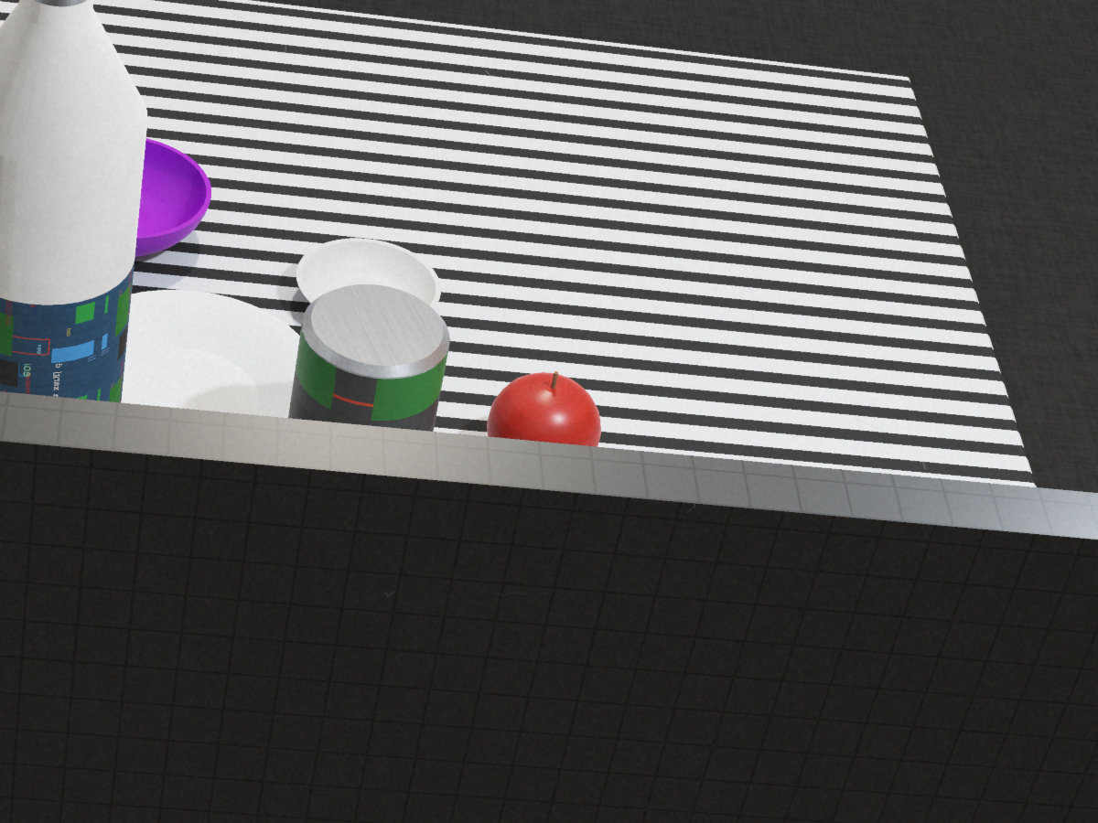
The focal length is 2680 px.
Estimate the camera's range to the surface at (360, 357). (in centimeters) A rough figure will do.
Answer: ~131 cm
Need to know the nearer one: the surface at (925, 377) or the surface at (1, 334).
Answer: the surface at (1, 334)
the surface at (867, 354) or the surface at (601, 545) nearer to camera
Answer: the surface at (601, 545)
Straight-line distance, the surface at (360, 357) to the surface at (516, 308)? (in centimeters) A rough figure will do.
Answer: ~25 cm
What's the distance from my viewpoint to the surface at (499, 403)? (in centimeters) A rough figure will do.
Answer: ~141 cm
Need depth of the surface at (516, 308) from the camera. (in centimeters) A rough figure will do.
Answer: ~155 cm
